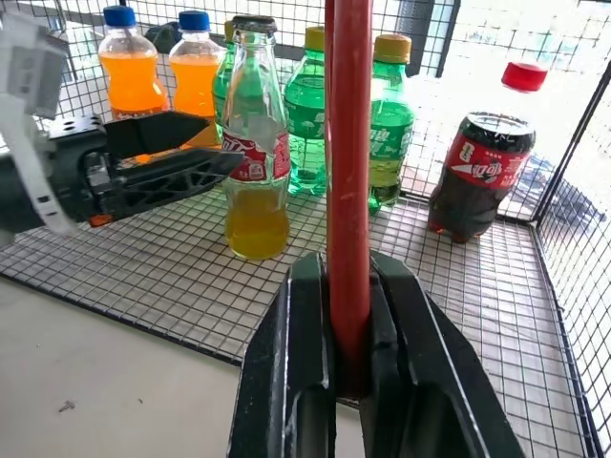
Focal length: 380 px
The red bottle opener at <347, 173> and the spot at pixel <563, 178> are 38 cm apart.
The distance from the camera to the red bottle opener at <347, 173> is 6 cm.
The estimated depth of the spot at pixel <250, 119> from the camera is 26 cm.
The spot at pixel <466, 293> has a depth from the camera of 29 cm.
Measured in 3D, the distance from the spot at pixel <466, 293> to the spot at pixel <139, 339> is 24 cm.
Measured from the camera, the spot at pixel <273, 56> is 26 cm away.
